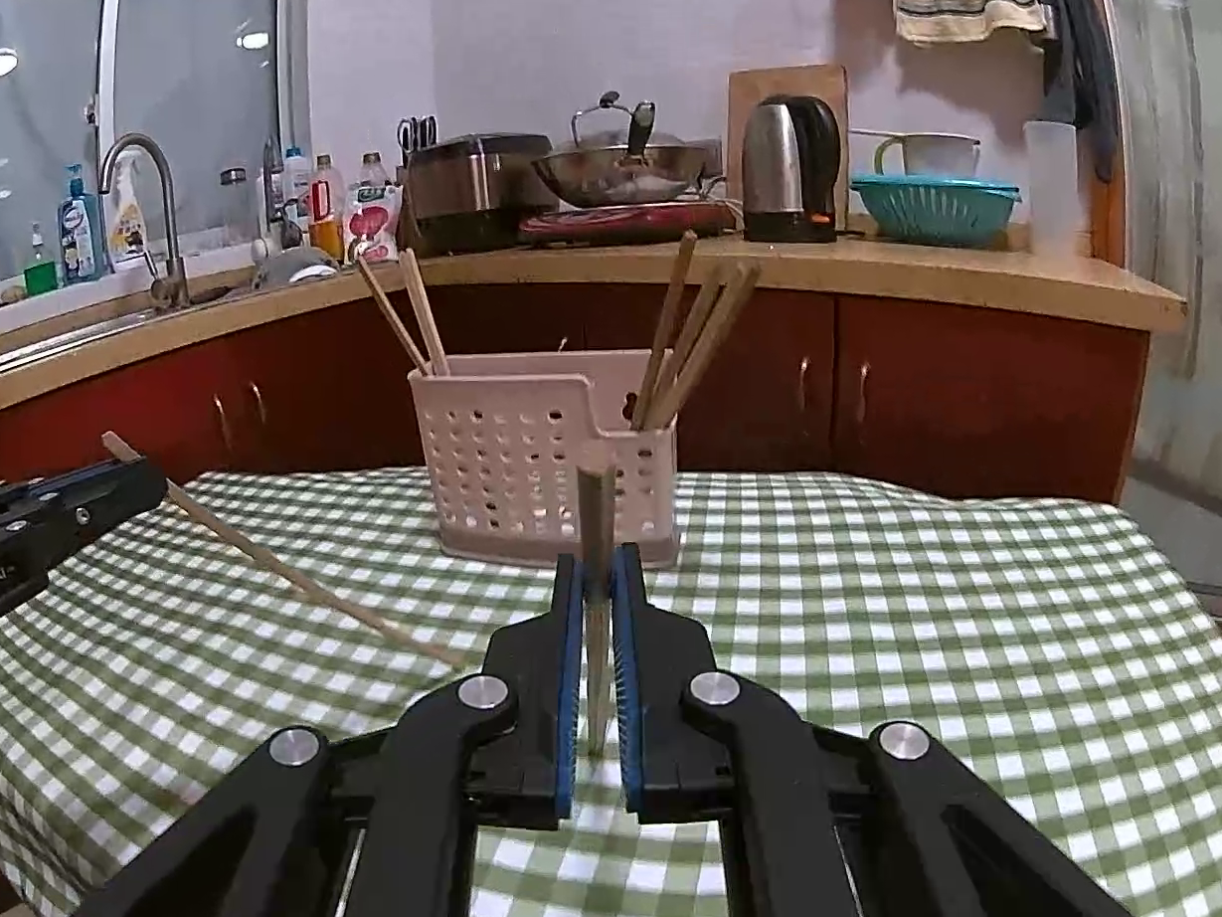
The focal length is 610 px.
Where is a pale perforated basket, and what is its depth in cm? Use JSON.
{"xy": [503, 429], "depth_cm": 41.0}
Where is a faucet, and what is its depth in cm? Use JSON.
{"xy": [178, 294], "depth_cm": 103.3}
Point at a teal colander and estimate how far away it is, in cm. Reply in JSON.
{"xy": [913, 209], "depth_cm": 79.8}
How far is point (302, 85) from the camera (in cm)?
131.6
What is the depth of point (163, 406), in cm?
69.0
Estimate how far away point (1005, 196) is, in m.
0.715
